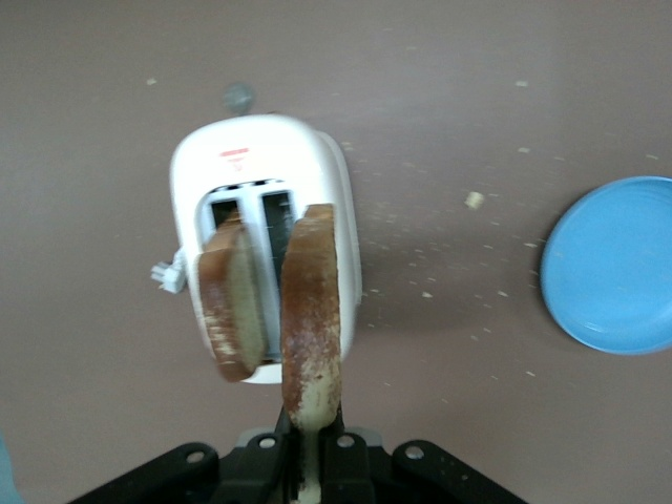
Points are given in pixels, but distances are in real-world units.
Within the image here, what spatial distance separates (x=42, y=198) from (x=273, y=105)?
307 millimetres

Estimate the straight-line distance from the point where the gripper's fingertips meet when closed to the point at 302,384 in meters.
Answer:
0.052

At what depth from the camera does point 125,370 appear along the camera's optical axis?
531mm

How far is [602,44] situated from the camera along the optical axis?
16.44 inches

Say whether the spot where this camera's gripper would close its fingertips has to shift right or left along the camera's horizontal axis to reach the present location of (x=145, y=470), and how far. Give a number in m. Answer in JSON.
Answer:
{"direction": "left", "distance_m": 0.039}

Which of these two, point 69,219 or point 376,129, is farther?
point 69,219

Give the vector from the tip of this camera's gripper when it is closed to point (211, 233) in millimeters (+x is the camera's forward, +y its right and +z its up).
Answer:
(161, -92, 81)

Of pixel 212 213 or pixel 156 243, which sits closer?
pixel 212 213

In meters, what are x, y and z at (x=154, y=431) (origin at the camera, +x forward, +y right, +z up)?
(0.547, -0.251, -0.237)

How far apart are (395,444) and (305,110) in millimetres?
429

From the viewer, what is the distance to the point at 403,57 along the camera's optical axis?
17.06 inches

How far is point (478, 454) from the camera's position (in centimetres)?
52.2

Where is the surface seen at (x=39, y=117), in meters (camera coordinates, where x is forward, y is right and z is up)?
(0.471, -0.351, 0.163)

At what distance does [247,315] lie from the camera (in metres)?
0.298

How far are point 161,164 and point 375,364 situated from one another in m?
0.352

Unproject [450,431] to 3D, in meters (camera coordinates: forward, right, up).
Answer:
(0.518, 0.142, -0.223)

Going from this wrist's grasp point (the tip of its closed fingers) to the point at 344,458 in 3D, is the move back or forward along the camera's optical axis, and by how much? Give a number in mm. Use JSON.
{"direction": "back", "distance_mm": 56}

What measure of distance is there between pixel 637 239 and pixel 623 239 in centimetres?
1.6

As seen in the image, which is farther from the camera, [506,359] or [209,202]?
[506,359]

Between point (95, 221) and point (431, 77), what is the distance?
428 mm

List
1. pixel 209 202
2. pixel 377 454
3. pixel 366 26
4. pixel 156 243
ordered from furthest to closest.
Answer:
pixel 156 243 → pixel 366 26 → pixel 209 202 → pixel 377 454

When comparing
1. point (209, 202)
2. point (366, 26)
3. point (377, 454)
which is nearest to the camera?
point (377, 454)

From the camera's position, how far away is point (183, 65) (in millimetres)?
449

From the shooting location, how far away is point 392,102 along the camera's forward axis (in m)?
0.443

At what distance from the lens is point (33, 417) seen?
0.555m

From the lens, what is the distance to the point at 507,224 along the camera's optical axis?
1.513 ft

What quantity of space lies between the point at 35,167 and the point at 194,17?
0.262 metres
